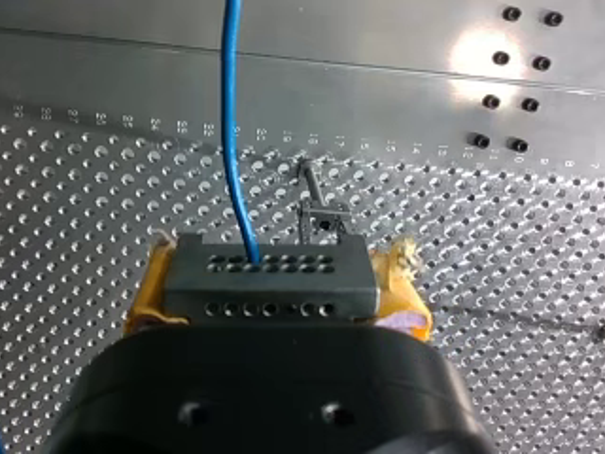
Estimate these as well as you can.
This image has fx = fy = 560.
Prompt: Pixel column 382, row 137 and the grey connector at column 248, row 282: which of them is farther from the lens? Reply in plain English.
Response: That would be pixel column 382, row 137.

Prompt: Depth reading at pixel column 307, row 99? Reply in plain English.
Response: That's 422 millimeters.

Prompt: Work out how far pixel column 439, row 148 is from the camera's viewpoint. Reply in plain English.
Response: About 443 millimeters from the camera.

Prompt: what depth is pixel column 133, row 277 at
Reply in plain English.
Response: Around 464 millimeters.

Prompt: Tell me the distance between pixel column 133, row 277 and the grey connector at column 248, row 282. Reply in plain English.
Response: The distance is about 374 millimeters.

